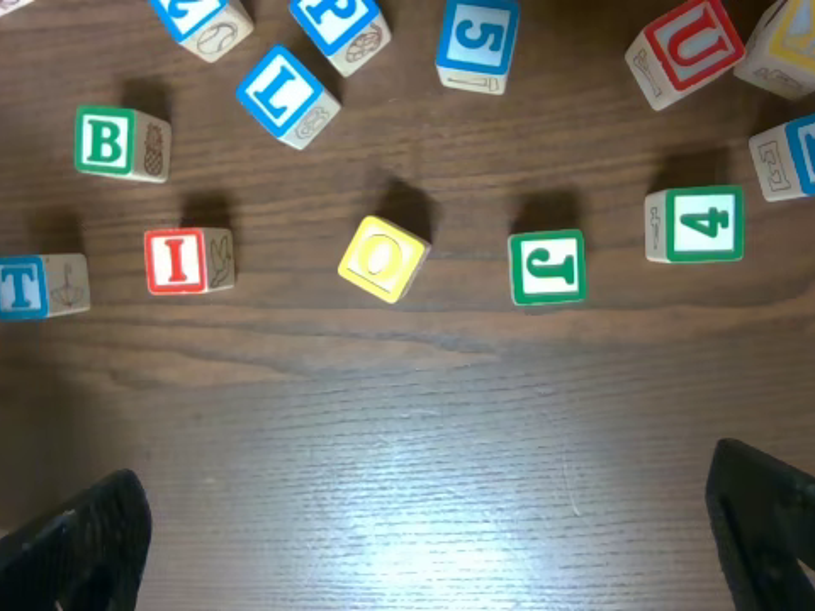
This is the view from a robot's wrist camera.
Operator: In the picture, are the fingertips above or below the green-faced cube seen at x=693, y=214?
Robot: In the picture, the fingertips are below the green-faced cube seen at x=693, y=214.
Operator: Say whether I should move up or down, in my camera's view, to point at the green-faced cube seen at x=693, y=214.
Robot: The answer is up.
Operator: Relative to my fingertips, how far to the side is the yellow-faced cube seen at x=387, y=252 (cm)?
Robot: Roughly 1.1 cm to the left.
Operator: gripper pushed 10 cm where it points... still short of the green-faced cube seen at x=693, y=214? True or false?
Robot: true
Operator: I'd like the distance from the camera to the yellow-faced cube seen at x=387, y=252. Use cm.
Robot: About 23.9 cm from the camera.
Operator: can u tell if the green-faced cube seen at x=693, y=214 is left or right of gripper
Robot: Right, judging by the image.
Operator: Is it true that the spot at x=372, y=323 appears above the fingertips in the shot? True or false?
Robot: True.
